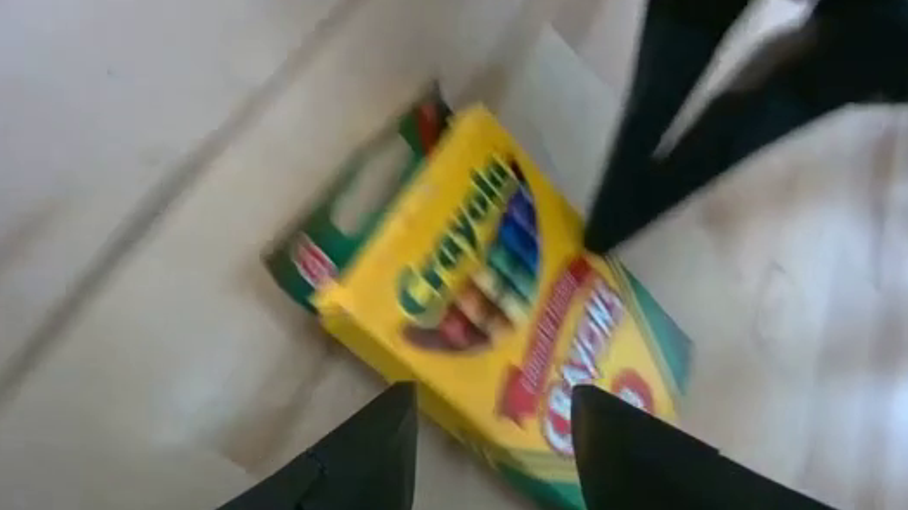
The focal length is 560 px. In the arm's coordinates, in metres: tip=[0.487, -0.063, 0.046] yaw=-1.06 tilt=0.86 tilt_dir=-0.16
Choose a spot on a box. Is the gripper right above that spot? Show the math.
Box: pixel (483, 312)
Where the gripper would land: (458, 411)
Offset right in the picture ~ 0.006 m
Offset up in the picture ~ 0.023 m
Picture right, in the arm's axes = (cos(yaw), sin(yaw)) = (cos(-1.06), sin(-1.06)) = (0.489, -0.872)
Picture up, in the arm's axes = (-sin(yaw), cos(yaw)) = (0.872, 0.489)
Move = offset right * picture right + offset up * picture up = 0.006 * (0.489, -0.872) + 0.023 * (0.872, 0.489) = (0.023, 0.006) m
New position = tip + move = (0.487, -0.063) + (0.023, 0.006) = (0.510, -0.057) m
Distance to move = sqrt(0.023**2 + 0.006**2) = 0.024 m
Lined up (within 0.02 m)? 0.024 >= 0.02, so no
